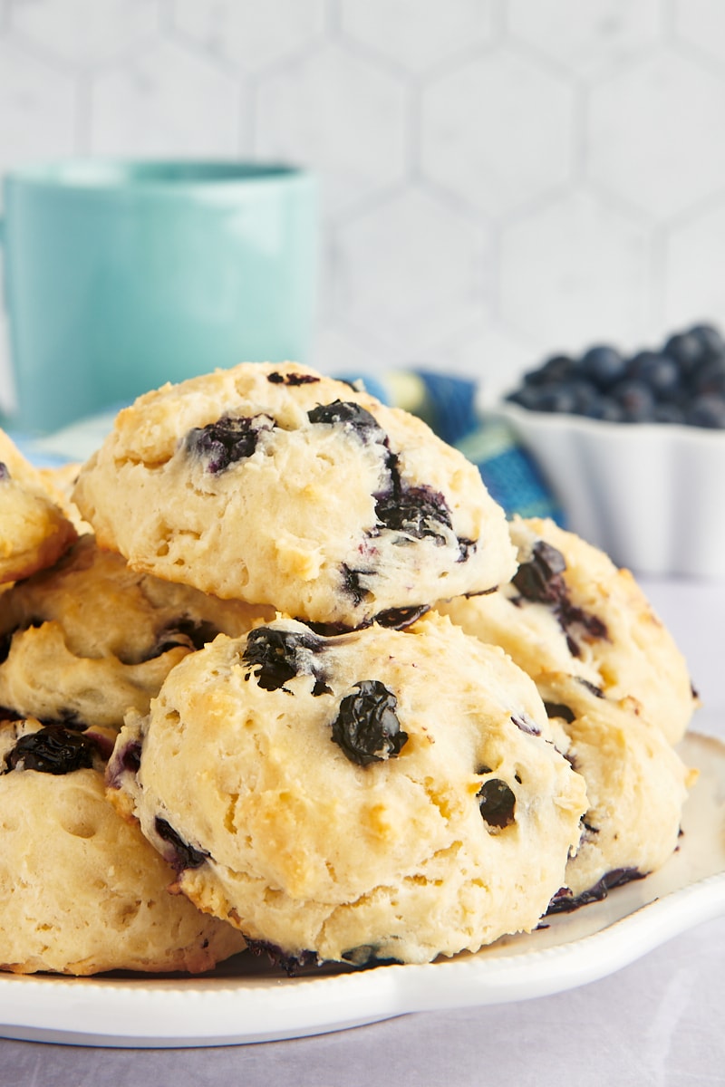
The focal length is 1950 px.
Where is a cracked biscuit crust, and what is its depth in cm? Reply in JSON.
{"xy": [353, 789], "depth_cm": 28.6}
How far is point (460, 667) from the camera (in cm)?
30.6
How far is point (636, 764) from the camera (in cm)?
32.2
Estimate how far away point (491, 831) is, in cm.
29.5
